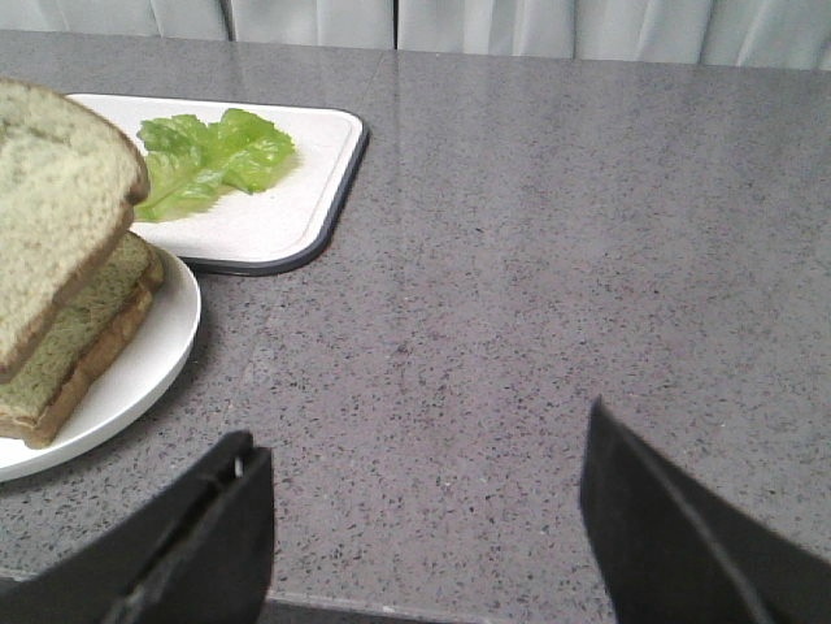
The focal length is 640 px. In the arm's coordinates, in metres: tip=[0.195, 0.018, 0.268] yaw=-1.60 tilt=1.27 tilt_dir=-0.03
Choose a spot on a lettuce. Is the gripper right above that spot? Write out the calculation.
Lettuce: pixel (200, 161)
Where the gripper would land: below the image
Error right in the image ~ -0.169 m
Error up in the image ~ 0.380 m
Image right, in the arm's axes = (cos(yaw), sin(yaw)) = (cos(-1.60), sin(-1.60)) = (-0.029, -1.000)
Image up, in the arm's axes = (-sin(yaw), cos(yaw)) = (1.000, -0.029)
Move = error right * image right + error up * image up = -0.169 * (-0.029, -1.000) + 0.380 * (1.000, -0.029) = (0.385, 0.158) m
Target = tip + move = (0.195, 0.018) + (0.385, 0.158) = (0.580, 0.176) m
Distance to move = sqrt(0.385**2 + 0.158**2) = 0.416 m
Lined up (within 0.02 m)? 0.416 >= 0.02, so no
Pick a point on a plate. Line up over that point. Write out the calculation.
Plate: pixel (146, 369)
Where the gripper would land: below the image
Error right in the image ~ -0.149 m
Error up in the image ~ 0.175 m
Image right, in the arm's axes = (cos(yaw), sin(yaw)) = (cos(-1.60), sin(-1.60)) = (-0.029, -1.000)
Image up, in the arm's axes = (-sin(yaw), cos(yaw)) = (1.000, -0.029)
Move = error right * image right + error up * image up = -0.149 * (-0.029, -1.000) + 0.175 * (1.000, -0.029) = (0.179, 0.144) m
Target = tip + move = (0.195, 0.018) + (0.179, 0.144) = (0.374, 0.162) m
Distance to move = sqrt(0.179**2 + 0.144**2) = 0.230 m
Lined up already (within 0.02 m)? 0.230 >= 0.02, so no
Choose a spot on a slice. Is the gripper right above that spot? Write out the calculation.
Slice: pixel (101, 317)
Where the gripper would land: below the image
Error right in the image ~ -0.173 m
Error up in the image ~ 0.193 m
Image right, in the arm's axes = (cos(yaw), sin(yaw)) = (cos(-1.60), sin(-1.60)) = (-0.029, -1.000)
Image up, in the arm's axes = (-sin(yaw), cos(yaw)) = (1.000, -0.029)
Move = error right * image right + error up * image up = -0.173 * (-0.029, -1.000) + 0.193 * (1.000, -0.029) = (0.198, 0.167) m
Target = tip + move = (0.195, 0.018) + (0.198, 0.167) = (0.393, 0.185) m
Distance to move = sqrt(0.198**2 + 0.167**2) = 0.259 m
Lined up (within 0.02 m)? 0.259 >= 0.02, so no
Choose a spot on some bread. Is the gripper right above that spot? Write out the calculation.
Bread: pixel (73, 176)
Where the gripper would land: below the image
Error right in the image ~ -0.177 m
Error up in the image ~ 0.224 m
Image right, in the arm's axes = (cos(yaw), sin(yaw)) = (cos(-1.60), sin(-1.60)) = (-0.029, -1.000)
Image up, in the arm's axes = (-sin(yaw), cos(yaw)) = (1.000, -0.029)
Move = error right * image right + error up * image up = -0.177 * (-0.029, -1.000) + 0.224 * (1.000, -0.029) = (0.229, 0.171) m
Target = tip + move = (0.195, 0.018) + (0.229, 0.171) = (0.424, 0.189) m
Distance to move = sqrt(0.229**2 + 0.171**2) = 0.286 m
Lined up (within 0.02 m)? 0.286 >= 0.02, so no
